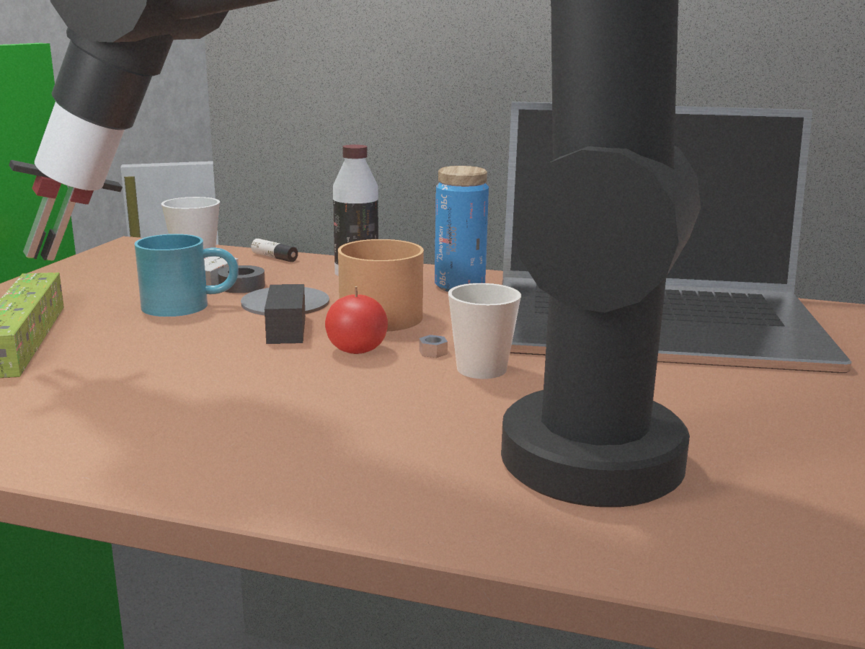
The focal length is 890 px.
**For the log: distance between the box @ 27,319 and pixel 113,73? I need it in m.**
About 0.259 m apart.

**For the log: distance between the bottle @ 355,200 and the nut @ 433,346? I need it in m.**
About 0.297 m apart.

**For the log: distance between pixel 123,91 and pixel 325,303? I need it in m.**
About 0.345 m apart.

**For the log: distance between pixel 661,480 and pixel 324,518? I need it in m.**
About 0.232 m apart.

**For the log: distance between pixel 615,6 and pixel 488,432? I need it in m.**
About 0.342 m apart.

